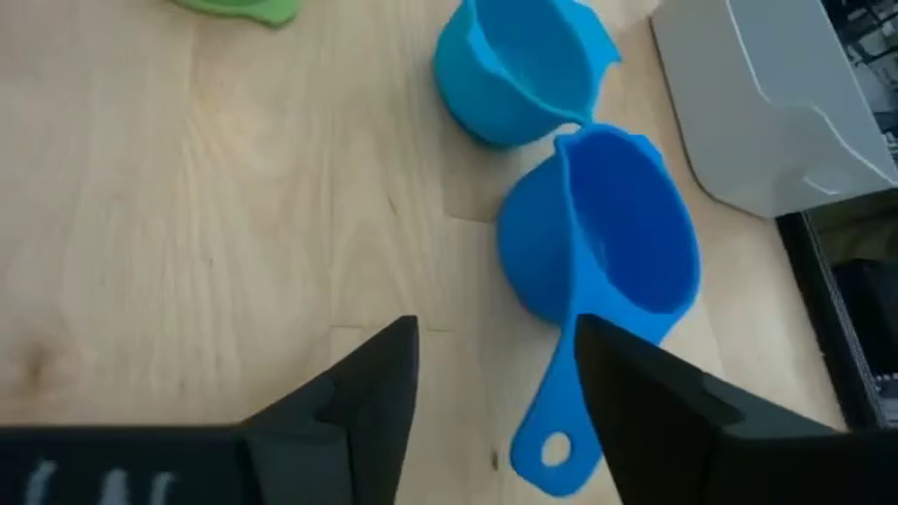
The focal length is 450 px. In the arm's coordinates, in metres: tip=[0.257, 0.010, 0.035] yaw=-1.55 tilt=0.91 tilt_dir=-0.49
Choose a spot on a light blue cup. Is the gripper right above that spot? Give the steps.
Light blue cup: at (525, 56)
Spot straight below the gripper: (401, 363)
Offset right in the image ≈ 0.049 m
Offset up in the image ≈ 0.144 m
Image right, in the arm's axes = (cos(yaw), sin(yaw)) = (cos(-1.55), sin(-1.55)) = (0.021, -1.000)
Image up, in the arm's axes = (-sin(yaw), cos(yaw)) = (1.000, 0.021)
Move = offset right × image right + offset up × image up = 0.049 × (0.021, -1.000) + 0.144 × (1.000, 0.021) = (0.145, -0.046) m
Target = tip + move = (0.257, 0.010) + (0.145, -0.046) = (0.402, -0.036) m
Length of the move = √(0.145² + (-0.046)²) = 0.152 m
Lined up (within 0.02 m)? 0.152 ≥ 0.02, so no
